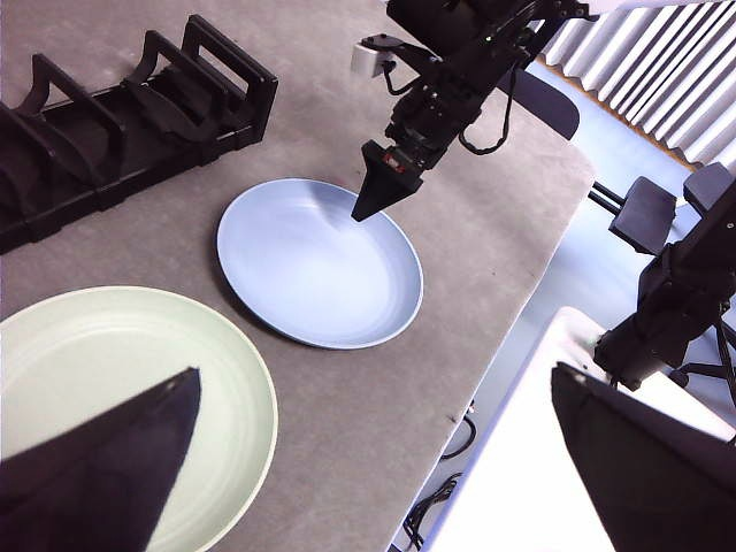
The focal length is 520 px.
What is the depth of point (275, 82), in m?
0.53
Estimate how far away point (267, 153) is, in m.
0.58
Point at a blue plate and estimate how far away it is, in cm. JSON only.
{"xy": [334, 281], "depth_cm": 50.0}
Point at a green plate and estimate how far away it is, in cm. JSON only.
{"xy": [85, 350], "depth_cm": 36.6}
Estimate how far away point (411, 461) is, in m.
0.09
